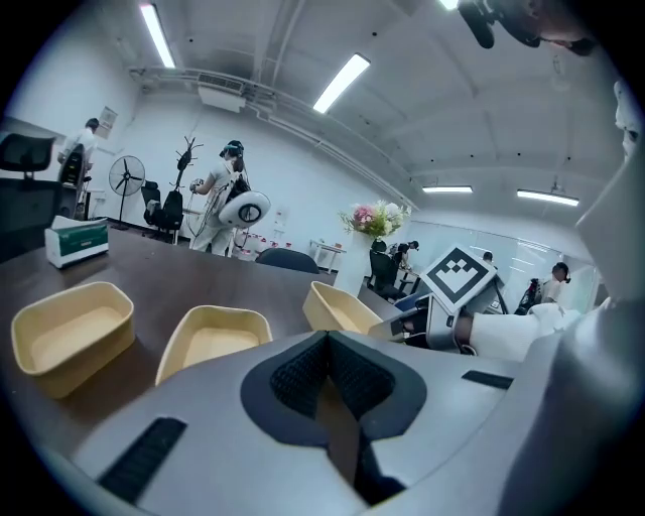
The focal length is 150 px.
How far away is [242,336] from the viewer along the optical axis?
21.0 cm

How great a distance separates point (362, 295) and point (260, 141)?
3.500 m

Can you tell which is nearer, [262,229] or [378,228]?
[378,228]

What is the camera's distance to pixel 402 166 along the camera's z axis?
3785 mm

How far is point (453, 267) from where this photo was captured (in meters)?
0.138

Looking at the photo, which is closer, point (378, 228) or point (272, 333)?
point (272, 333)

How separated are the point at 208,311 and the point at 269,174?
3288 millimetres

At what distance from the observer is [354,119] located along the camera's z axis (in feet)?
8.790

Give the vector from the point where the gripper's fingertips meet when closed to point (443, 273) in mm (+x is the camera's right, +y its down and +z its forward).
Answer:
(126, -35, 33)

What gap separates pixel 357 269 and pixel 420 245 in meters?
4.533

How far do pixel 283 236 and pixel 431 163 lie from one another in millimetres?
4186

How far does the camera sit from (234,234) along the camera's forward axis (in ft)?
6.929

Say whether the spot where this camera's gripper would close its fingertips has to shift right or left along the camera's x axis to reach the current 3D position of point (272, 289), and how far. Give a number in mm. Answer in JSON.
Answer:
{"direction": "left", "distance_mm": 150}

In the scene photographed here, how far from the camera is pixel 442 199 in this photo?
12.249 feet

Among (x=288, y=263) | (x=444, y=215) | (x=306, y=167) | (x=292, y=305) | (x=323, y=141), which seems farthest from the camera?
(x=444, y=215)

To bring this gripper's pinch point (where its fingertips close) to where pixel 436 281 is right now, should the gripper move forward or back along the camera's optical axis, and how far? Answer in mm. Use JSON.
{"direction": "forward", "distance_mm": 35}

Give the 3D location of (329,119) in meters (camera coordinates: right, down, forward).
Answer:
(0.128, -2.909, 2.581)

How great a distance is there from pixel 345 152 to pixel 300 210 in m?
1.557

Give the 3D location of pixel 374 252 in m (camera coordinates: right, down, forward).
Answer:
(0.738, -0.060, 2.126)

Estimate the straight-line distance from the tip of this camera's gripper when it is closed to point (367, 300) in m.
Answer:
0.499

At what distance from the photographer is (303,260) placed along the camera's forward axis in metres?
0.991

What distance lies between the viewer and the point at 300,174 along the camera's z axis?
3.077m

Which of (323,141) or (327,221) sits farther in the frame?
(327,221)

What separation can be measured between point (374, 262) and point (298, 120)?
3.215 meters

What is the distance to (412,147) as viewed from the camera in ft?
9.478

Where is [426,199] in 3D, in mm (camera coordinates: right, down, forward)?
(3336, -1857, 4186)

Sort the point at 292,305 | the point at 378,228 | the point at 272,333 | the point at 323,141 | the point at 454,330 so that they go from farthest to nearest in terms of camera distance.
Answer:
the point at 323,141 → the point at 378,228 → the point at 292,305 → the point at 272,333 → the point at 454,330
